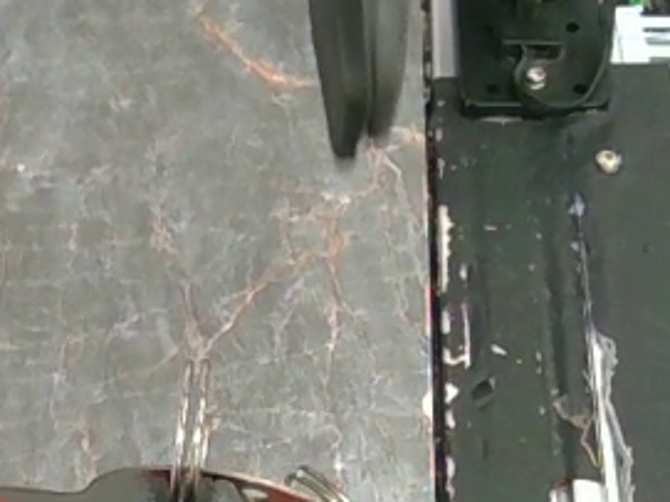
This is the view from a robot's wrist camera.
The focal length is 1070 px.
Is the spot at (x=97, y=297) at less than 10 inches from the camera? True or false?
false

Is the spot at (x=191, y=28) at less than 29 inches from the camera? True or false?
true

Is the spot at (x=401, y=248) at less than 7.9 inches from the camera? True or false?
false

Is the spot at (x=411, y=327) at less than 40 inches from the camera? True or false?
true

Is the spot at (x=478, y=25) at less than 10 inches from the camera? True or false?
false

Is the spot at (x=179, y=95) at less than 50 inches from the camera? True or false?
true

